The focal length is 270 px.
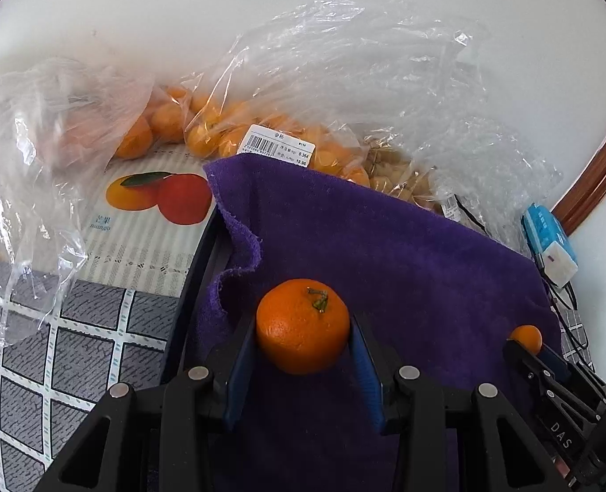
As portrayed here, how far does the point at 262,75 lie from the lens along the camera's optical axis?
0.20 metres

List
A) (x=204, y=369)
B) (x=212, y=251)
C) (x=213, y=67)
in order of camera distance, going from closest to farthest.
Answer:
(x=204, y=369) → (x=212, y=251) → (x=213, y=67)

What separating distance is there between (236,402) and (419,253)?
187 mm

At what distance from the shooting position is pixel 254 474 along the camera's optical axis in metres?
0.09

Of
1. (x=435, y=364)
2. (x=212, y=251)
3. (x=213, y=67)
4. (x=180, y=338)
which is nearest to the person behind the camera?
(x=180, y=338)

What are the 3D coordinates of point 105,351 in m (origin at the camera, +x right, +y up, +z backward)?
(-0.097, -0.051, -0.100)

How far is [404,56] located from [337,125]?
9.9 cm

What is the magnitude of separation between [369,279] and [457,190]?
0.14 metres

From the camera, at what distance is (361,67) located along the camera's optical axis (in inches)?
8.25

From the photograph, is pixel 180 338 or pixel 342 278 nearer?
pixel 180 338

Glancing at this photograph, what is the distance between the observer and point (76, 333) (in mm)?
97

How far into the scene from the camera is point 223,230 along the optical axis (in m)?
0.14

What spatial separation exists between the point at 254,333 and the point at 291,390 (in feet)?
0.14

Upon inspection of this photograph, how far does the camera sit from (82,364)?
0.09 m

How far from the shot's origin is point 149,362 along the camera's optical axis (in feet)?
0.35

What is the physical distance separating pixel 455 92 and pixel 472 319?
23.9cm

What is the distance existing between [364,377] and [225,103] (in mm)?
219

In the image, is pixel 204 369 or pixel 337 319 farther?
pixel 337 319

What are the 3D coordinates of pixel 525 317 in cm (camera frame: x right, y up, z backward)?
(23.7, -7.4, -21.1)

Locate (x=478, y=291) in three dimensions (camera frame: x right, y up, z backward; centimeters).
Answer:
(16.4, -4.2, -21.4)

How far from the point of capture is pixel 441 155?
0.25 m

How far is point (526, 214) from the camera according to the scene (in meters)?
0.40

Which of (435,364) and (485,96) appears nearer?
(435,364)
